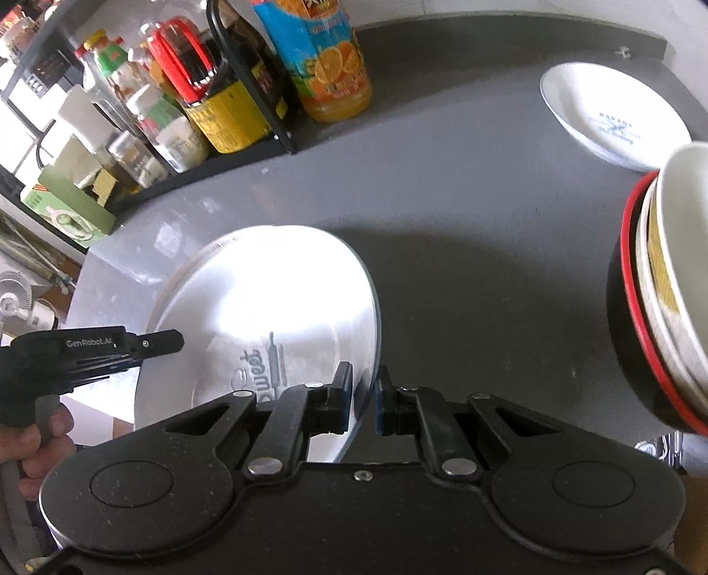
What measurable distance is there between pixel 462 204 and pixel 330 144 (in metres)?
0.16

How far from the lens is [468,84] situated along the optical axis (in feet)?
1.00

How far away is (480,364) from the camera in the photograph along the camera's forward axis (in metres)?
0.20

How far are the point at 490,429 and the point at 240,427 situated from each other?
0.06m

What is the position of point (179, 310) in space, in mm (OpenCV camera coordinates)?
(-133, 12, 209)

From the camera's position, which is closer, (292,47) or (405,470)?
(405,470)

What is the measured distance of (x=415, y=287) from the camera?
0.766 ft

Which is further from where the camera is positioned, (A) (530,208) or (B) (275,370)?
(A) (530,208)

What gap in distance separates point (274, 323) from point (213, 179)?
25.4cm

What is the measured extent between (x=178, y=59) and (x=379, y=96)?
0.745 ft

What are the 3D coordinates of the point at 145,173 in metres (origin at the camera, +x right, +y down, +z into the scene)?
(-0.300, -0.165, 0.353)

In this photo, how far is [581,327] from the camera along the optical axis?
18.9cm

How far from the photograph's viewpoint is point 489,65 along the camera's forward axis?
0.31 meters

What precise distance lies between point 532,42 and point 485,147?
25.9 centimetres

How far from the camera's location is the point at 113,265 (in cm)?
36.2

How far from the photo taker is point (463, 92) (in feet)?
0.99

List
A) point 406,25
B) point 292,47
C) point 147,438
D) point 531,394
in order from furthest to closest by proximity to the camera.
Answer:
point 406,25
point 292,47
point 531,394
point 147,438

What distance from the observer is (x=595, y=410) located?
0.17 meters

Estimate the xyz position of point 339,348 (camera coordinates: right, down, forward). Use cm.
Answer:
(-1.4, 3.1, 18.0)

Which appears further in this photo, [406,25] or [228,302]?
[406,25]

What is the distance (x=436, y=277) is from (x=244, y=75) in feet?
0.79

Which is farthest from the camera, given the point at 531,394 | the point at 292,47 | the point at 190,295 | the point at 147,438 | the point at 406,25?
the point at 406,25

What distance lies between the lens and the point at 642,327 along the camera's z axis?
0.333 feet
